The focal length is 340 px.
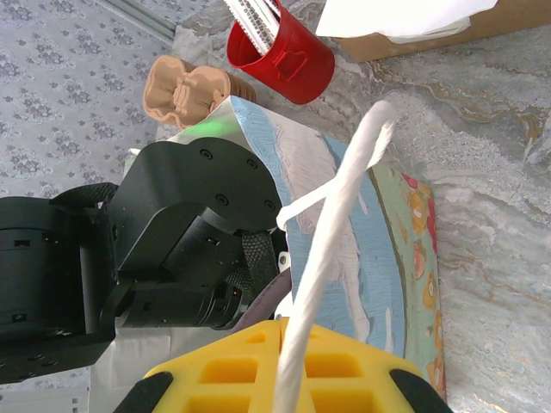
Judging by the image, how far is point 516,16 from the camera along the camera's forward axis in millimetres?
303

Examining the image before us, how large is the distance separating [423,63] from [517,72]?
0.096 metres

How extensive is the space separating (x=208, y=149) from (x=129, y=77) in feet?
2.566

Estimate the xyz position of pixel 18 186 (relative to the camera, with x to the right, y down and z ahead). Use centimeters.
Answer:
(-50.8, -4.1, 65.4)

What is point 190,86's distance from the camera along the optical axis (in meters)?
0.515

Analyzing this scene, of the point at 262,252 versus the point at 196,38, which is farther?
the point at 196,38

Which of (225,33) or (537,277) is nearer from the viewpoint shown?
(537,277)

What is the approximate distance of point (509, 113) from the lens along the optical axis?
31.4cm

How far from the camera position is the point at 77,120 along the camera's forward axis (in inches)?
28.65

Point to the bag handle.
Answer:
(340, 206)

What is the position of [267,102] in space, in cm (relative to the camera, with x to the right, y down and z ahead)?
(-1.5, -16.9, 54.7)

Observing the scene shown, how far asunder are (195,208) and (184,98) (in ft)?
1.431

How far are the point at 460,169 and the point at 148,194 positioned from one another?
31.2 cm

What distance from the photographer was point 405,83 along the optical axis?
0.391 metres

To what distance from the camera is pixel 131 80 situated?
2.665ft

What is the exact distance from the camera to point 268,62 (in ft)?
1.304

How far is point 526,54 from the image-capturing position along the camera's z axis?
12.32 inches
